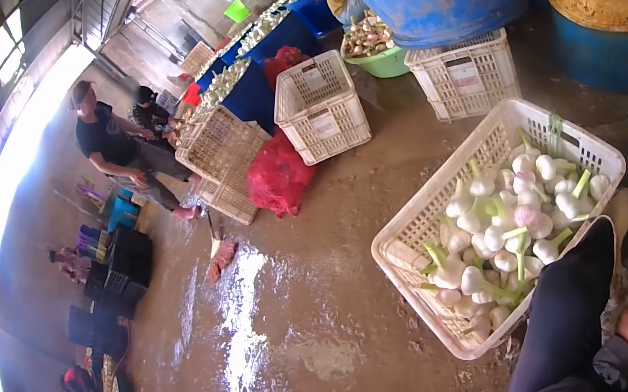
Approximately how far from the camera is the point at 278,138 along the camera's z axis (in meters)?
1.348

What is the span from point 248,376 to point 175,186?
202.2cm

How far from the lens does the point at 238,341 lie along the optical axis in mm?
1173

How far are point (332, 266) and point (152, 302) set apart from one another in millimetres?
2187

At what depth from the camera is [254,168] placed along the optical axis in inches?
53.49

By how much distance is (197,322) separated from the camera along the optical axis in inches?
59.52

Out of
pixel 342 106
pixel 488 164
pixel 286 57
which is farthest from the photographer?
pixel 286 57

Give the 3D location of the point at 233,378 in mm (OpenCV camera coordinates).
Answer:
(-430, 841, 1089)

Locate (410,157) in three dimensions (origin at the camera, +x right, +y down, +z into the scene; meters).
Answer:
(0.365, -0.149, 1.027)

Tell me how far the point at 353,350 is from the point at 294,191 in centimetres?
77.7

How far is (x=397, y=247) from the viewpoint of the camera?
654mm

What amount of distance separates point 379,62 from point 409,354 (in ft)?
3.933

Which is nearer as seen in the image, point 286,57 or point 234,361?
point 234,361

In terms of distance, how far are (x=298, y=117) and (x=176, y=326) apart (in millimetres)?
1672

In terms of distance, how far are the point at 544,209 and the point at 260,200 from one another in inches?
45.55

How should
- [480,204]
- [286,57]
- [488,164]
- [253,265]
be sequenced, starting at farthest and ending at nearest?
[286,57]
[253,265]
[488,164]
[480,204]

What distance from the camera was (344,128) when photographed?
1142 mm

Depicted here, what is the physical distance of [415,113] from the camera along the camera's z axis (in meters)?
1.122

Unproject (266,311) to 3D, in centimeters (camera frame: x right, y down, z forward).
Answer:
(-22.8, 49.8, 115.3)

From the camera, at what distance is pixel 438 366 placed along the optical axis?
0.601 metres

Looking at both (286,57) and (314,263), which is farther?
(286,57)

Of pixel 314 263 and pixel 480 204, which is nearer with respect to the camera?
pixel 480 204

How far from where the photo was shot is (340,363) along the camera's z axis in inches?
32.15
